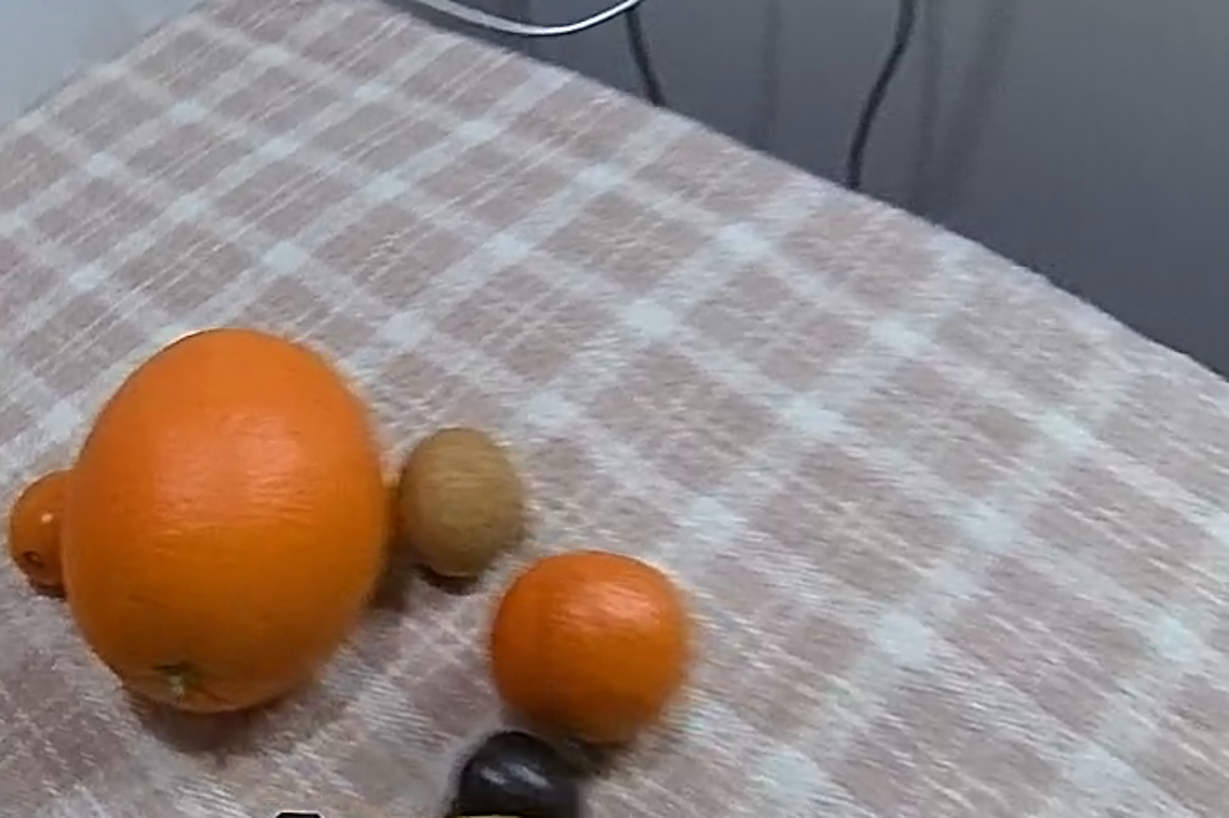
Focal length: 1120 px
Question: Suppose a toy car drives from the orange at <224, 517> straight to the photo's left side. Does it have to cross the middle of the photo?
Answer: No

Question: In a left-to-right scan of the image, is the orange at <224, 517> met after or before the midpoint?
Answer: Before

